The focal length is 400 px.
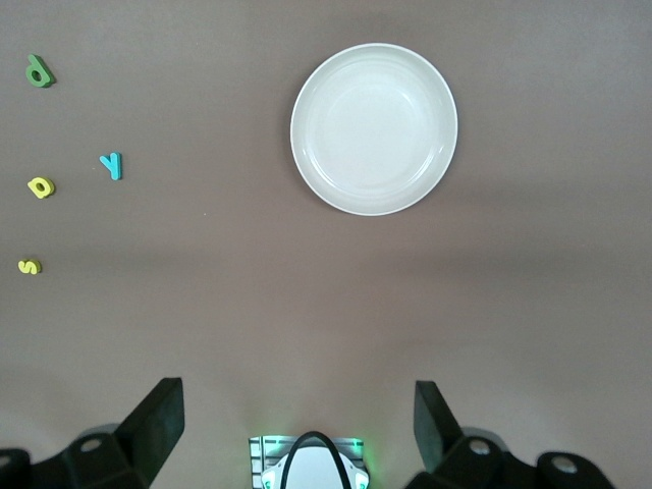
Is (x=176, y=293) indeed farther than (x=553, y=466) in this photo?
Yes

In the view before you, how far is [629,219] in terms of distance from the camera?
52.4cm

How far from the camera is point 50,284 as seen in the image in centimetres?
56.9

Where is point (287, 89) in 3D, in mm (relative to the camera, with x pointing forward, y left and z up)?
(471, 49, 188)

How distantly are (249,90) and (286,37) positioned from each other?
7.4 cm

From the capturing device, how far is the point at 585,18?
17.39 inches

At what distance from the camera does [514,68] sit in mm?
460

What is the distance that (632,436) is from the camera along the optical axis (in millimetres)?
663

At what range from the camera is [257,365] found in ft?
2.024

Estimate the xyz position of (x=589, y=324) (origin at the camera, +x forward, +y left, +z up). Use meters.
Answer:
(0.583, -0.389, -0.117)

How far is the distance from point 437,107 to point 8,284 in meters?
0.644

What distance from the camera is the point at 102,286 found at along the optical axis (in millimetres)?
569

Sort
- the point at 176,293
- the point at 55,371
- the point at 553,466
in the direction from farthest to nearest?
the point at 55,371
the point at 176,293
the point at 553,466

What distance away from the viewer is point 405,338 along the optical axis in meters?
0.597

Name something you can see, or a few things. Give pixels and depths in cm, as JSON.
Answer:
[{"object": "beige plate", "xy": [373, 128], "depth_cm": 48.2}]

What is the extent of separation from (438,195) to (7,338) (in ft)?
2.228

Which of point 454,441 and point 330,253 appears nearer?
point 454,441

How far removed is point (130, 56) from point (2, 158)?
0.222m
